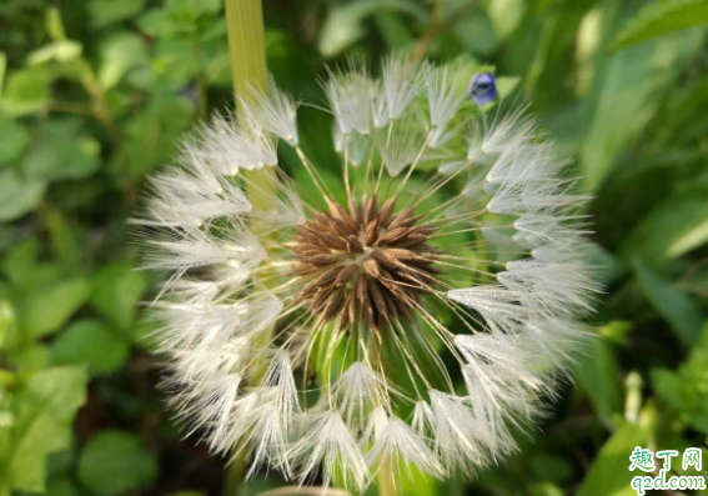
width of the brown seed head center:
13 millimetres
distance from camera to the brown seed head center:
94 millimetres
